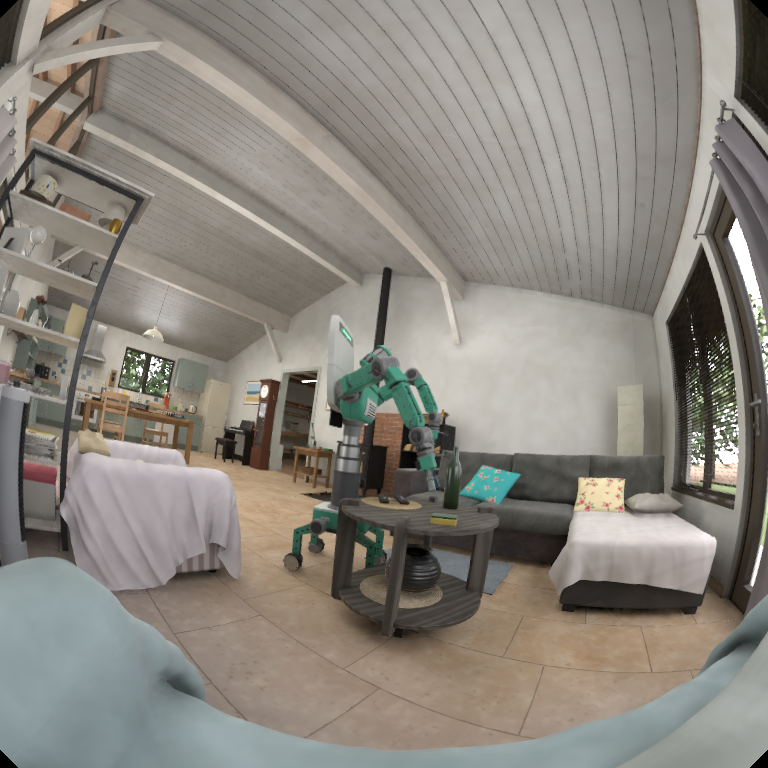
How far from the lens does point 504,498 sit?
253.8 cm

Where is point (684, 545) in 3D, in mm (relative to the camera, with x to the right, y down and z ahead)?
(1399, 752, 874)

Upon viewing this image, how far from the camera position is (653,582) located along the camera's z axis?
35.39 inches

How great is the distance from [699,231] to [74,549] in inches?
148.73

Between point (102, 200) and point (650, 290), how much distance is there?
4651 mm

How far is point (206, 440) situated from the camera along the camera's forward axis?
6947mm

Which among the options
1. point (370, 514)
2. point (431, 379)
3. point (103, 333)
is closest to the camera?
point (370, 514)

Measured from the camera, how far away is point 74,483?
783mm

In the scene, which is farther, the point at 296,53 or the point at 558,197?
the point at 558,197

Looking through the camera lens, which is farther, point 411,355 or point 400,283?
point 400,283

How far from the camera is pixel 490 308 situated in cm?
416.0

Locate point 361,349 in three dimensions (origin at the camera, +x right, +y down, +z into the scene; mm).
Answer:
(-378, -579, 5335)

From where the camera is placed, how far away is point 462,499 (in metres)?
2.499

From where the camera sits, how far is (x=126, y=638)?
17.0cm

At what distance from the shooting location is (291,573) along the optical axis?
60.48 inches

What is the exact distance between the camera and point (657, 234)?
67.68 inches

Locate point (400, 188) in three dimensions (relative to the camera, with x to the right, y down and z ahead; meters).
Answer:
(0.163, -1.933, 2.751)

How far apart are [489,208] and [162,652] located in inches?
130.29

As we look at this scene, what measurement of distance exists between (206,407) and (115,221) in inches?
266.99

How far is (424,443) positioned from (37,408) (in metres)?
7.403

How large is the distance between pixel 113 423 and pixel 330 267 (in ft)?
15.175

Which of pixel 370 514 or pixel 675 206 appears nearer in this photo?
pixel 370 514

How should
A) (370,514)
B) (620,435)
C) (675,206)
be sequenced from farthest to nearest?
(620,435) → (675,206) → (370,514)
